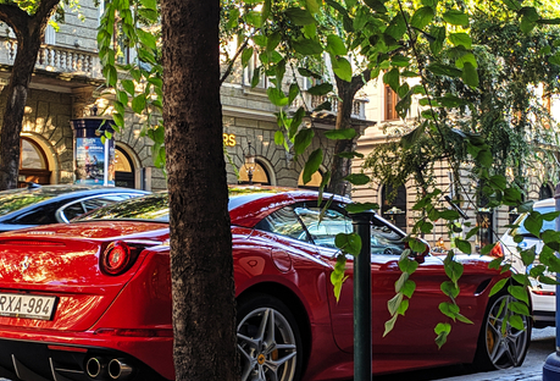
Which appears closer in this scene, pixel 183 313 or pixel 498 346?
pixel 183 313

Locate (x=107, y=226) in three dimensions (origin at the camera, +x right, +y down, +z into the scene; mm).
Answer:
(-1037, 217, 5757)

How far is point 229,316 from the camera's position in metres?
3.82

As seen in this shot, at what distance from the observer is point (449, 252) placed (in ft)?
12.8

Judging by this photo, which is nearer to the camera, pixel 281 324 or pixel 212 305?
pixel 212 305

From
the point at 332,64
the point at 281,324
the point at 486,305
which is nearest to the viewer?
the point at 332,64

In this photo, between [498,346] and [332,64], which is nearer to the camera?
[332,64]

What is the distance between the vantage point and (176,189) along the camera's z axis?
3.78 m

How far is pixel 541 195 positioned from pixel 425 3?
154 feet

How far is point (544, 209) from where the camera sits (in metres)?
11.0

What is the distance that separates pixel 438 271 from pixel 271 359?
1.85m

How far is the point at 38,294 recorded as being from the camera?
5.41 m

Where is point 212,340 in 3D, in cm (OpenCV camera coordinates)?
(-27, 59, 377)

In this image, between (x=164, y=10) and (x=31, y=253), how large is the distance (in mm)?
2207

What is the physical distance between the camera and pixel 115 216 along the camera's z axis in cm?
623

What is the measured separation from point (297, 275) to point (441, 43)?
107 inches

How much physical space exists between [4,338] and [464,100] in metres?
3.15

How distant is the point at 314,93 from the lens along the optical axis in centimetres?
322

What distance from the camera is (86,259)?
531cm

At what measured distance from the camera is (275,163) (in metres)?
34.6

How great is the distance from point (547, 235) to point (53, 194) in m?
6.95

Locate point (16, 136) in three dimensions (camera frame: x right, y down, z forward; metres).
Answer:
(-5.07, -1.04, 18.42)

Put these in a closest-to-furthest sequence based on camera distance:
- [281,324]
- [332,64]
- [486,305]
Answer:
[332,64], [281,324], [486,305]
